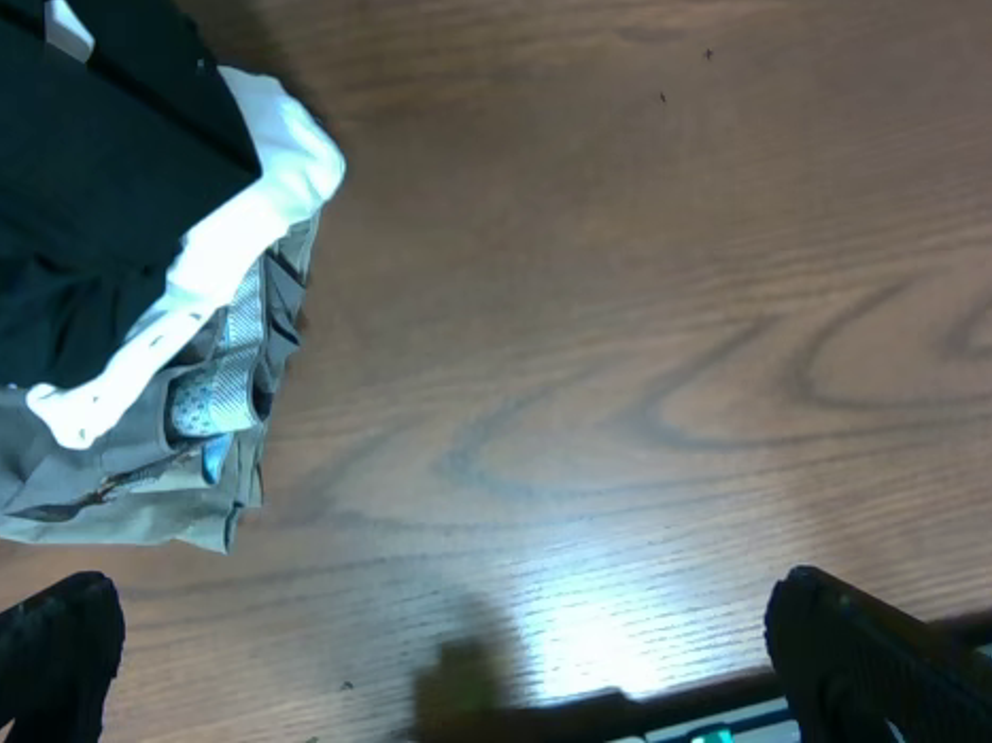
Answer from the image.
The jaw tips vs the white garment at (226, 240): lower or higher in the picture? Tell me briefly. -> The jaw tips are lower in the picture.
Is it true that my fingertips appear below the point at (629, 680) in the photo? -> No.
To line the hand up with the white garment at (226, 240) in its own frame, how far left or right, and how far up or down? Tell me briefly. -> Shift 112 mm to the left and 27 mm down.
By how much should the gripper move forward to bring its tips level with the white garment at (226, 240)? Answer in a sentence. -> The remaining forward travel before the fingers are even with the white garment at (226, 240) is 271 mm.
